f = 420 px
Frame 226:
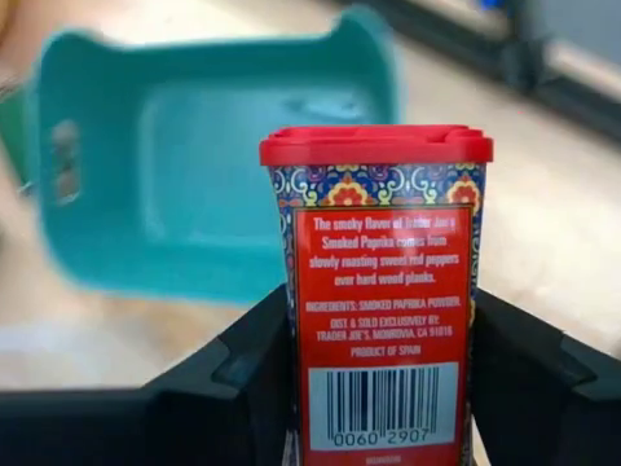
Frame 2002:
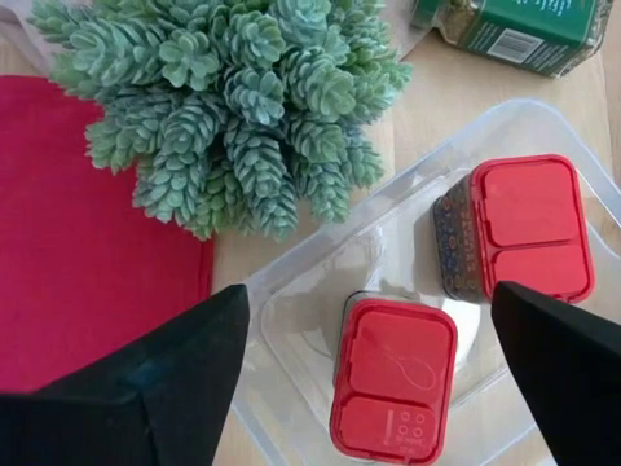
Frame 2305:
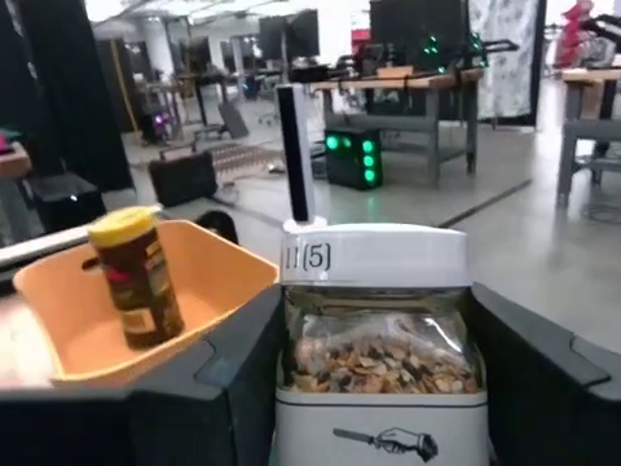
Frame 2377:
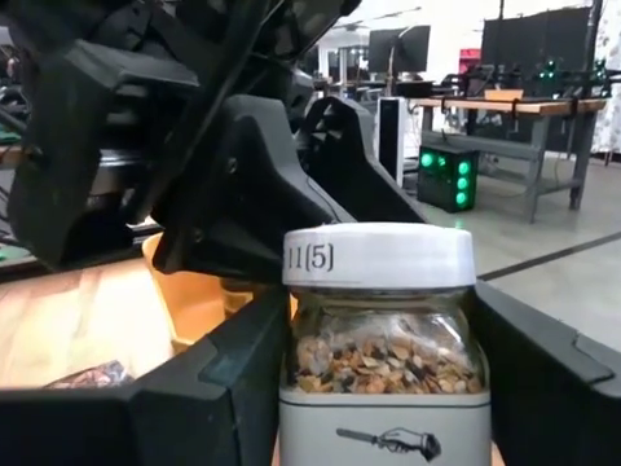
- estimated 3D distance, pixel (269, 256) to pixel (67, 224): 5.6 centimeters
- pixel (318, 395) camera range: 8.1 centimeters
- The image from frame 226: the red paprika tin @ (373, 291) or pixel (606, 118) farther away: Pixel (606, 118)
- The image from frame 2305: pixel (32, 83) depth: 348.2 centimeters
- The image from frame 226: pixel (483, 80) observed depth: 25.4 centimeters
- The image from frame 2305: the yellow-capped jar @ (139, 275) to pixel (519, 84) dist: 520.3 centimeters
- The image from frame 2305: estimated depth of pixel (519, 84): 457.3 centimeters
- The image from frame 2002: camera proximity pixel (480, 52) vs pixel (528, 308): Pixel (528, 308)
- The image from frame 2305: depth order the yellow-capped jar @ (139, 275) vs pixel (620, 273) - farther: Pixel (620, 273)
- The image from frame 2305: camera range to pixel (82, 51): 357.4 centimeters
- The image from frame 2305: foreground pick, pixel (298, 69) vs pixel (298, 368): Pixel (298, 368)
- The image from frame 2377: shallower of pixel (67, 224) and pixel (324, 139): Pixel (67, 224)
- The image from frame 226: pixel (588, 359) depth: 6.4 centimeters
